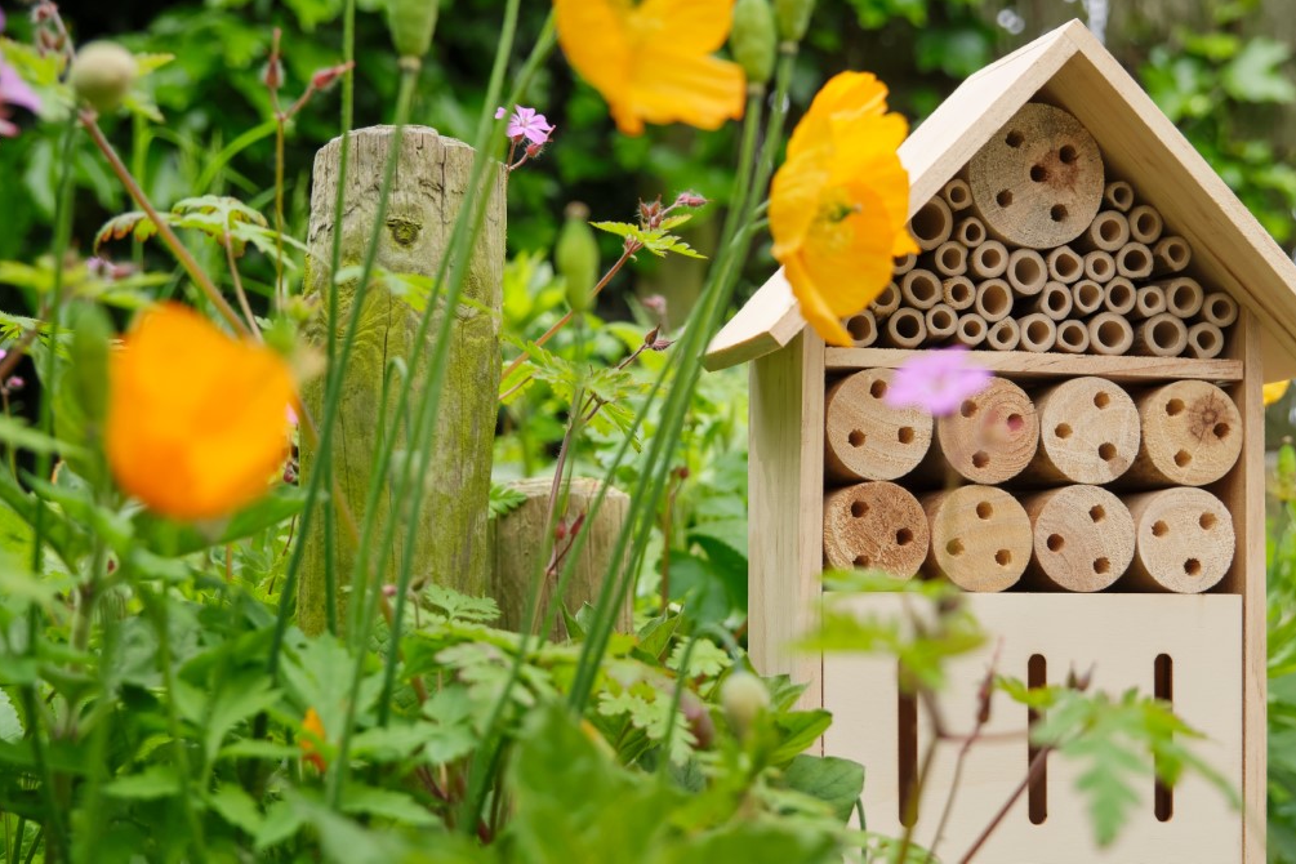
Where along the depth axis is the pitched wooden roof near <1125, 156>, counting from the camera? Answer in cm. 74.4 cm.
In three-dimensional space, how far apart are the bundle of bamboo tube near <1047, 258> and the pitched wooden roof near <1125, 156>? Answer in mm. 45 mm.
